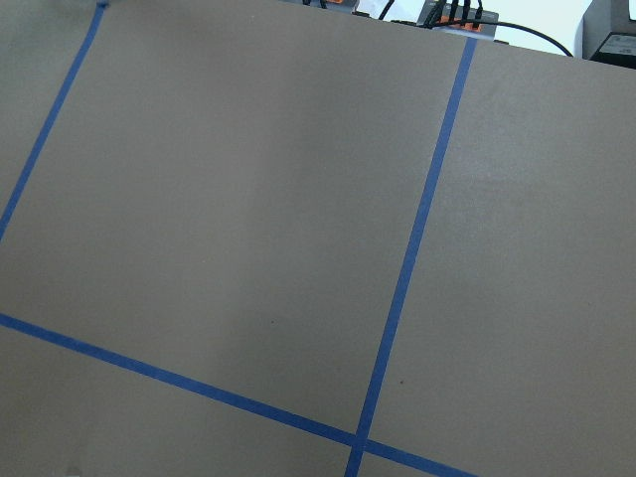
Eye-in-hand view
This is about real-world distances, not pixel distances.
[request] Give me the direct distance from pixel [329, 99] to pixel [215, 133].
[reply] 4.7 in
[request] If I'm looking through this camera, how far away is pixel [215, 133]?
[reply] 18.3 in
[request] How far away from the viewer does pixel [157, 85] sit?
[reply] 19.0 in
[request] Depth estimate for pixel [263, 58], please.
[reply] 18.9 in
